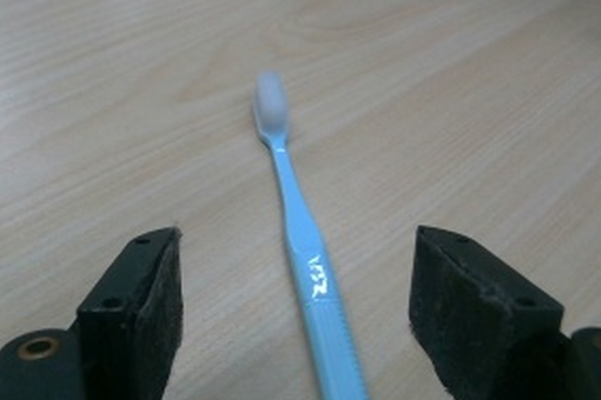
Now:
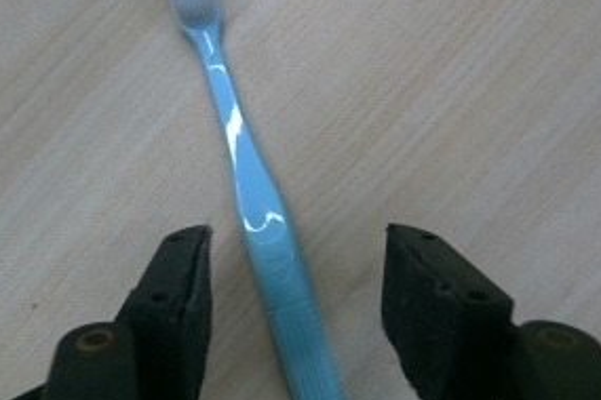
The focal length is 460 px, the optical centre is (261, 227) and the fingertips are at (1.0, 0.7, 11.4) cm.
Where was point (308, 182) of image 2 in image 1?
[339, 233]
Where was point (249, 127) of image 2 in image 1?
[300, 191]
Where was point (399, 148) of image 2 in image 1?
[414, 217]
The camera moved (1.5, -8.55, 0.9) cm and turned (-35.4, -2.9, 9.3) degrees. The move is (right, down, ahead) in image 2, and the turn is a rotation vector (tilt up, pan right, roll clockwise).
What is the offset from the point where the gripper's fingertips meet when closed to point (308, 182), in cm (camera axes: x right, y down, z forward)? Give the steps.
Match in image 1: (339, 233)
Lens distortion: small
Corrected for the turn = (339, 233) rotated by (35.4, 2.9, -9.3) degrees = (357, -112)
Shift in y = -112 - 182 = -294 px
Pixels from centre = -112 - 227 = -339 px
Depth = (focal length * move down - pixels from centre * move ahead) / shift = (460 * (-8.55) - (-339) * 0.9) / (-294) = (-3933 - (-305.1)) / (-294) = -3627.9 / (-294) = 12.3 cm
Right of the camera = (x - centre x) * depth / focal length = (308 - 261) * 12.3 / 460 = 1.3 cm
Down from the camera = (y - centre y) * depth / focal length = (182 - 227) * 12.3 / 460 = -1.2 cm
From the fingertips = (right, down, depth) - fingertips = (1.3, -1.2, 12.3) - (1.0, 0.7, 11.4) = (0.3, -1.9, 0.9) cm
Is that point where the fingertips would close? maybe
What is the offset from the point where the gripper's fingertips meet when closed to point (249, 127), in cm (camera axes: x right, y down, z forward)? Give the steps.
Match in image 1: (300, 191)
Lens distortion: small
Corrected for the turn = (300, 191) rotated by (35.4, 2.9, -9.3) degrees = (303, -169)
Shift in y = -169 - 127 = -296 px
Pixels from centre = -169 - 227 = -396 px
Depth = (focal length * move down - pixels from centre * move ahead) / shift = (460 * (-8.55) - (-396) * 0.9) / (-296) = (-3933 - (-356.4)) / (-296) = -3576.6 / (-296) = 12.1 cm
Right of the camera = (x - centre x) * depth / focal length = (249 - 261) * 12.1 / 460 = -0.3 cm
Down from the camera = (y - centre y) * depth / focal length = (127 - 227) * 12.1 / 460 = -2.6 cm
From the fingertips = (right, down, depth) - fingertips = (-0.3, -2.6, 12.1) - (1.0, 0.7, 11.4) = (-1.3, -3.3, 0.7) cm
Is that point where the fingertips would close? no
